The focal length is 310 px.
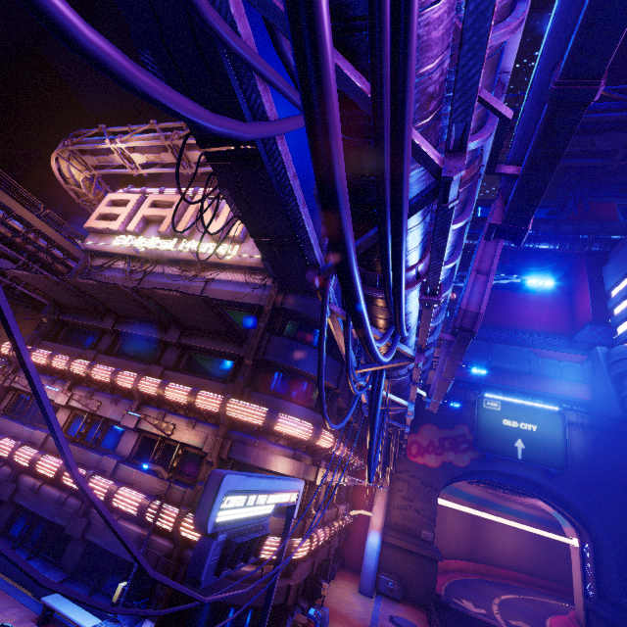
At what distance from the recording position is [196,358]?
57.9ft

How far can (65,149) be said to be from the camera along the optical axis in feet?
78.6

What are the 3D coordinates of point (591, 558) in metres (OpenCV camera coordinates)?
(24.43, 21.59, 27.58)

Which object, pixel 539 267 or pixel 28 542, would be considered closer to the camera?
pixel 28 542

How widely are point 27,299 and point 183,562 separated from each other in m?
28.8

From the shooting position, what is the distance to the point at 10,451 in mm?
15633

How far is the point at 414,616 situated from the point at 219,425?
22534 mm

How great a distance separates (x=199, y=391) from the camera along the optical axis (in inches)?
586

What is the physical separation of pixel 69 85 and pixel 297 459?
98.1 metres

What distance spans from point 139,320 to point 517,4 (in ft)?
66.2

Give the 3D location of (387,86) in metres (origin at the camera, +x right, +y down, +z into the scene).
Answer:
(0.46, -1.43, 1.97)

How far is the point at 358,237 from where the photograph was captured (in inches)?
188

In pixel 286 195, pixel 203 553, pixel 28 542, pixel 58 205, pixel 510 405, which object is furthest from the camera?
pixel 58 205

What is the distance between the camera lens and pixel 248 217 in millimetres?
12492

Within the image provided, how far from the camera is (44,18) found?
1.09 m

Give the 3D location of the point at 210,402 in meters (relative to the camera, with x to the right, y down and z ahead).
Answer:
(-4.76, 4.09, 14.45)

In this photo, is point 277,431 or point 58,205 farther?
point 58,205

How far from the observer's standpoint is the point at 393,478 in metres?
30.8

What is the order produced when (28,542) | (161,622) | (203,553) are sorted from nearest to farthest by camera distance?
(203,553), (161,622), (28,542)

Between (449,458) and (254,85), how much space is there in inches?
1374

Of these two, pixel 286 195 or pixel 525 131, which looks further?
pixel 286 195

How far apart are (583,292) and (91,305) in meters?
55.1

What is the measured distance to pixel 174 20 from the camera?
7.10m
